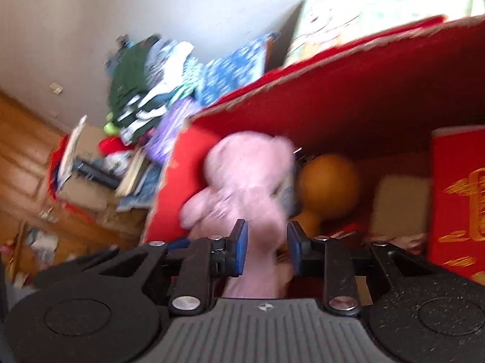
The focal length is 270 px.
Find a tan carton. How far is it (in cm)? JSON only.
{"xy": [398, 203], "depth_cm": 17.7}
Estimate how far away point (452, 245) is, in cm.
12.8
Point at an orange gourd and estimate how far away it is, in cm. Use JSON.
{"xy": [328, 185], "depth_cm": 20.1}
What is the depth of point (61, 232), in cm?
181.8
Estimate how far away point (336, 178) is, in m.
0.201
